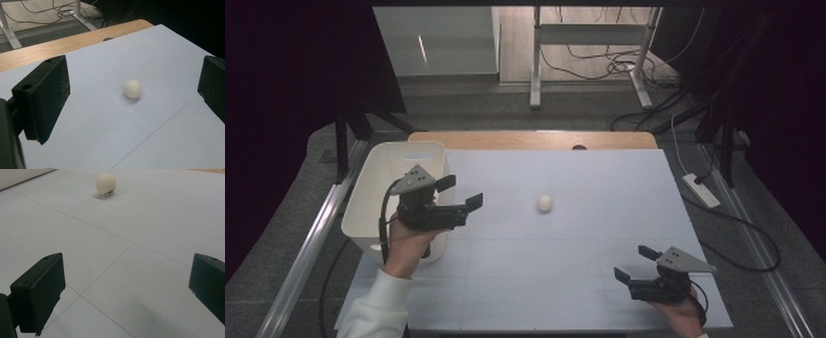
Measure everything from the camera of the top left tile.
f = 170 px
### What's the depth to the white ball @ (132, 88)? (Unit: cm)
34.9 centimetres.

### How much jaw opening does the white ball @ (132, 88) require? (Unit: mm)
38 millimetres.

